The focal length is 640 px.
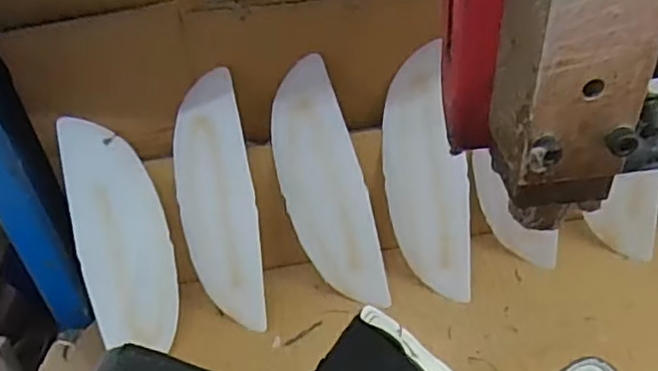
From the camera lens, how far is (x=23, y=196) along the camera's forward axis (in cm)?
49.1

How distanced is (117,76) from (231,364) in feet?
0.814

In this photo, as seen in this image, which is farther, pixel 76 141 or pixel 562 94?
pixel 76 141

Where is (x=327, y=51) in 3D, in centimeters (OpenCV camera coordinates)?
(-0.1, -10.6, 50.8)

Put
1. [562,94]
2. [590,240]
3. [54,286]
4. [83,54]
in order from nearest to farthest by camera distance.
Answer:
[562,94] < [83,54] < [54,286] < [590,240]

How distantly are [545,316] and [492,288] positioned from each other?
51 millimetres

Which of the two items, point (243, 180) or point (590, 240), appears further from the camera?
point (590, 240)

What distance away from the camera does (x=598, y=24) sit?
171 millimetres

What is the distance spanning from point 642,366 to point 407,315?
0.610 feet

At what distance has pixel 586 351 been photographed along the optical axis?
51.0cm

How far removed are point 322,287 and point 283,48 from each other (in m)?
0.221

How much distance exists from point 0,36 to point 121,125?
0.360ft

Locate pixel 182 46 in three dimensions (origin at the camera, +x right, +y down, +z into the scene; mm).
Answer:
(-114, -108, 499)

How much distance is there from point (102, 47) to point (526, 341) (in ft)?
1.347

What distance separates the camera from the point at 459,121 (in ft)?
0.762

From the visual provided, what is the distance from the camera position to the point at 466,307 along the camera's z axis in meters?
0.558

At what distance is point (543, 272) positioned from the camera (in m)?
0.579

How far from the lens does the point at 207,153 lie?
0.535m

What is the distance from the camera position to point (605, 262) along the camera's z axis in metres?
0.586

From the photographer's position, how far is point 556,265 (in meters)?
0.578

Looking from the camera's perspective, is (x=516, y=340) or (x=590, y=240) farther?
(x=590, y=240)

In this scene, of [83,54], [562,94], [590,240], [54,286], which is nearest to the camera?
[562,94]

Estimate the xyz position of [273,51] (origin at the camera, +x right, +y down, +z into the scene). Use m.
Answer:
(-0.044, -0.106, 0.507)
